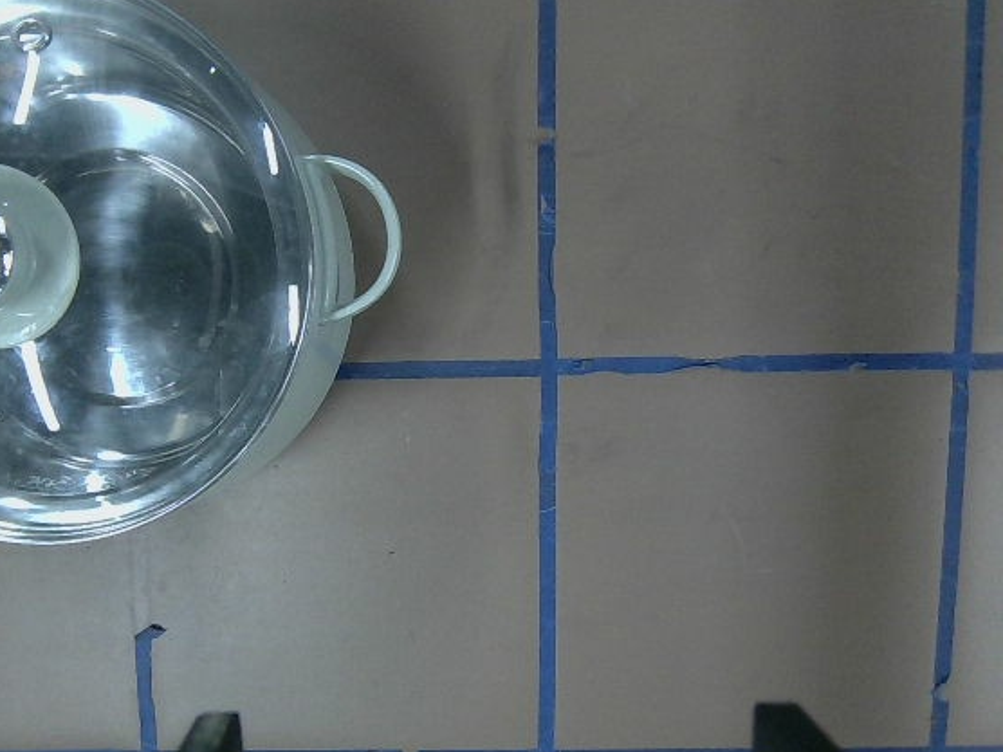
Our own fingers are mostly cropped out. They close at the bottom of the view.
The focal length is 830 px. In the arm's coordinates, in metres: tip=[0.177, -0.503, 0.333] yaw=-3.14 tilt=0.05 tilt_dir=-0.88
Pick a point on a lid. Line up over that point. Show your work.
Lid: at (157, 336)
Going straight down, the gripper lands at: (471, 493)
Gap right in the image ≈ -0.142 m
Gap up in the image ≈ 0.089 m
Image right, in the arm's axes = (cos(yaw), sin(yaw)) = (cos(-3.14), sin(-3.14)) = (-1.000, -0.002)
Image up, in the arm's axes = (-sin(yaw), cos(yaw)) = (0.002, -1.000)
Move = gap right × image right + gap up × image up = -0.142 × (-1.000, -0.002) + 0.089 × (0.002, -1.000) = (0.142, -0.089) m
Goal = tip + move = (0.177, -0.503) + (0.142, -0.089) = (0.319, -0.592) m
Distance to move = √(0.142² + (-0.089)²) = 0.168 m
Already lined up (within 0.02 m)? 0.168 ≥ 0.02, so no
